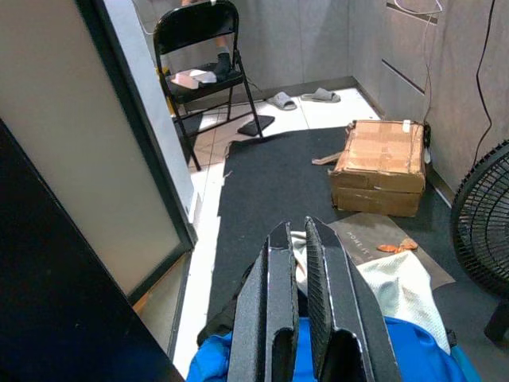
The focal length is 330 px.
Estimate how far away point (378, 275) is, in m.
0.366
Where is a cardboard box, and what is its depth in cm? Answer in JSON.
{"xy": [377, 177], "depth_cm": 112.3}
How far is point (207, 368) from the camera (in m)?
0.343
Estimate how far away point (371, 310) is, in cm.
7.3
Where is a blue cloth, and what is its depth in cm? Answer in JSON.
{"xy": [421, 360], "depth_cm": 30.2}
